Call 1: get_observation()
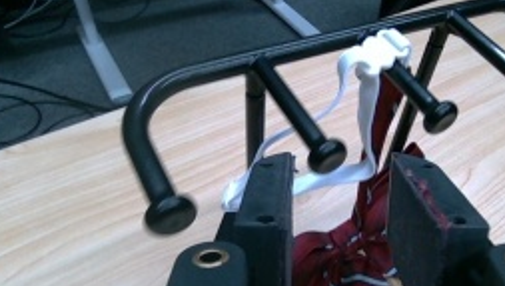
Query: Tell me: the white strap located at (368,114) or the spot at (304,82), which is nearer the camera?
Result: The white strap located at (368,114).
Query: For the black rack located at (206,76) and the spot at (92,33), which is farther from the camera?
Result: The spot at (92,33).
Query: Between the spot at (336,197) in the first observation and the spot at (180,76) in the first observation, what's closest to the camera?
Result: The spot at (180,76) in the first observation.
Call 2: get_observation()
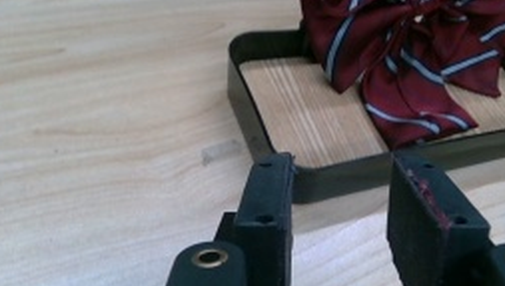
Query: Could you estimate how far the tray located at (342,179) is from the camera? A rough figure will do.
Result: 20 centimetres.
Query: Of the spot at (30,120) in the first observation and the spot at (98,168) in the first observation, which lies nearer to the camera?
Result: The spot at (98,168) in the first observation.
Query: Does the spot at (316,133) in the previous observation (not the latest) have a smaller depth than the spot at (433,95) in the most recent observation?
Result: Yes.
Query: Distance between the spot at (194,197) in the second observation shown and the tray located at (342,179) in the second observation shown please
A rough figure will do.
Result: 7 centimetres.
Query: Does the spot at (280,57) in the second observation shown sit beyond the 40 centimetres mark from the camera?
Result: No.
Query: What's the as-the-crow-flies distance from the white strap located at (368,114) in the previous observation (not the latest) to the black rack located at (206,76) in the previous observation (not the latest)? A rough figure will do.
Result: 7 centimetres.
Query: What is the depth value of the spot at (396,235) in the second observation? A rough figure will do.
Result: 9 centimetres.
